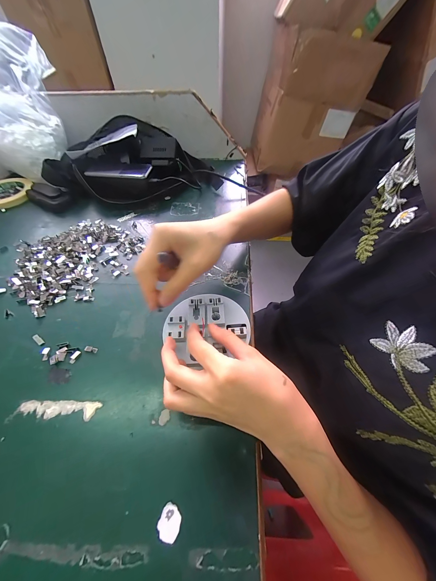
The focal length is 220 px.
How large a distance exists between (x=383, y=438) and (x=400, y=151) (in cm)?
25.4

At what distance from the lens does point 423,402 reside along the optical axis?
0.491 ft

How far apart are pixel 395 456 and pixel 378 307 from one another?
117mm

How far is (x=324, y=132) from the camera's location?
1.148 metres

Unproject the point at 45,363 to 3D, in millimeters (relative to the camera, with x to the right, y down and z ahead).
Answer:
(-201, 85, 251)

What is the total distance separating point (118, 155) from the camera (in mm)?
447

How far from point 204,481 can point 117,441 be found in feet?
0.295

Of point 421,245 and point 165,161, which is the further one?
point 165,161

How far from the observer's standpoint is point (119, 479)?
0.191m

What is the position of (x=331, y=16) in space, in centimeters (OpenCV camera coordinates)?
(47.2, -114.1, 89.5)

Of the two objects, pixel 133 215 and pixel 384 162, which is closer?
pixel 384 162

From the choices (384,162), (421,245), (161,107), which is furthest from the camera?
(161,107)

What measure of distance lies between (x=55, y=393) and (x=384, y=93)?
64.18 inches

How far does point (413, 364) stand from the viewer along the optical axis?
0.523 feet

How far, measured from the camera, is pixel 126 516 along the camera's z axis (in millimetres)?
175

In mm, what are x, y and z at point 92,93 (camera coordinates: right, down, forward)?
(-274, -432, 471)

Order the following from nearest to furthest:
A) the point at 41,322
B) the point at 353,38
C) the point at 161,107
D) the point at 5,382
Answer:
the point at 5,382, the point at 41,322, the point at 161,107, the point at 353,38

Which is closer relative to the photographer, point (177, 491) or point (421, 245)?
point (421, 245)

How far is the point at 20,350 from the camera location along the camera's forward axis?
0.264 m

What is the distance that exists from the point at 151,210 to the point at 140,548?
455 mm

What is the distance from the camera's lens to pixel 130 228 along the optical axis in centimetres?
39.6

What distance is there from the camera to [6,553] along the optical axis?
6.40 inches

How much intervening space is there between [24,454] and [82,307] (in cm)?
16.2
